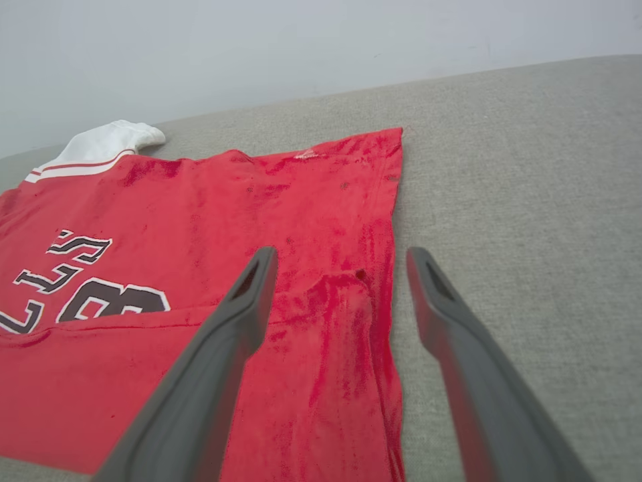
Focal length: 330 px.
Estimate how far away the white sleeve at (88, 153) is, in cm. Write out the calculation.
True span ≈ 16.0 cm
Edge pixels: (25, 178), (156, 127)
Apparent span = sqrt((156 - 25)^2 + (178 - 127)^2) = 141 px
Distance from the camera = focal length * true span / apparent span = 330 * 16.0 / 141 = 37.4 cm
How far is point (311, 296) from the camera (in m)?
0.18
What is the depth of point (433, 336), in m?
0.08
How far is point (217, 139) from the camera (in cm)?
34.6
